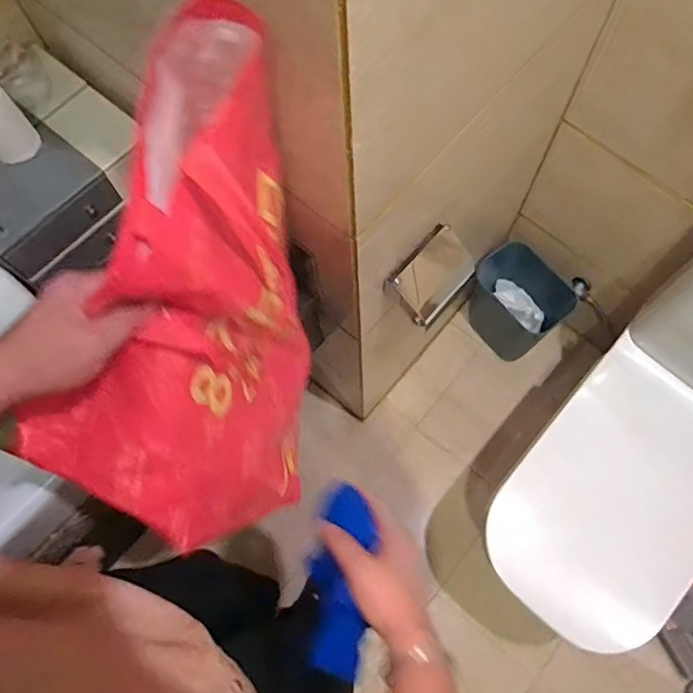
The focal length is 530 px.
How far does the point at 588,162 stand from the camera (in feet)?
3.448

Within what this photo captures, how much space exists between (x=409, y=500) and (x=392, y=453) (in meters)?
0.145

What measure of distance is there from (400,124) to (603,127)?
0.672 m

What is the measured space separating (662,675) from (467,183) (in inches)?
44.21

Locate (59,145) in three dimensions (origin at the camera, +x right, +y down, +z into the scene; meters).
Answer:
(-0.374, -0.260, 0.743)

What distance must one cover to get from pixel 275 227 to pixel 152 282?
5.77 inches

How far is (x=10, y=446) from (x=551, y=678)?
3.889 feet

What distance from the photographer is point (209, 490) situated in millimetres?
468

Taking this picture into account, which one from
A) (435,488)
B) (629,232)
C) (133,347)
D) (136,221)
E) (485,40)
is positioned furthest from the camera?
(435,488)

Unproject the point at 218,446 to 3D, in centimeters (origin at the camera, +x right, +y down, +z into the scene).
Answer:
(-11.1, 8.8, 46.4)

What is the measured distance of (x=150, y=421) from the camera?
43.5 cm

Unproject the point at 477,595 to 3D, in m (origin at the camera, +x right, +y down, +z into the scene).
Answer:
(0.307, 0.585, 1.187)

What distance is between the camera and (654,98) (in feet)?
2.849

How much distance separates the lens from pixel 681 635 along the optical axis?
1068mm

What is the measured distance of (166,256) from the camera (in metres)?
0.366

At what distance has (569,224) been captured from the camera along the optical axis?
1.193 m

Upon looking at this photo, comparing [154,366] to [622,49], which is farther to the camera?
[622,49]

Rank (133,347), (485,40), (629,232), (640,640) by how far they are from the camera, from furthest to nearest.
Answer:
(629,232), (640,640), (485,40), (133,347)

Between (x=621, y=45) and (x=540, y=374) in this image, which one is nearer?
(x=621, y=45)

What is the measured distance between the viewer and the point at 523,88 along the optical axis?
2.342ft

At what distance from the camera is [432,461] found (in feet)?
4.546

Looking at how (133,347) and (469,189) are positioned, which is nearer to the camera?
(133,347)

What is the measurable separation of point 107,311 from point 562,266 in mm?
1156
